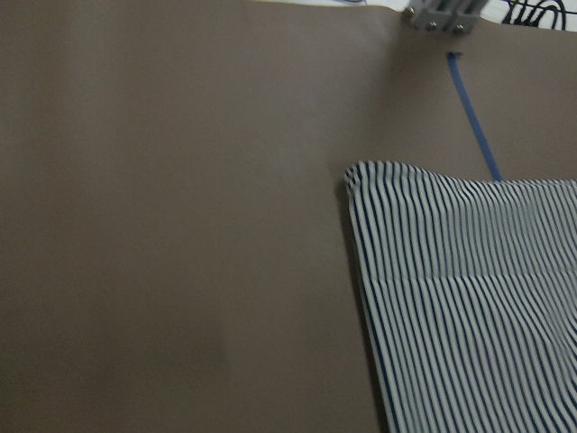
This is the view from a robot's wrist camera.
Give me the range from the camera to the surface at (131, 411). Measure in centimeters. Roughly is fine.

21 cm.

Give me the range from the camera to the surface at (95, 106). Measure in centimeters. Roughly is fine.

28 cm.

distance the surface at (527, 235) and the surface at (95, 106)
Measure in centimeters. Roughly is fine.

35 cm.

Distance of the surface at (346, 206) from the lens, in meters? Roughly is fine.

0.31 m.

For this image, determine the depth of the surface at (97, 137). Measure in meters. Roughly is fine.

0.27 m.

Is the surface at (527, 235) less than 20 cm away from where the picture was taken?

No.

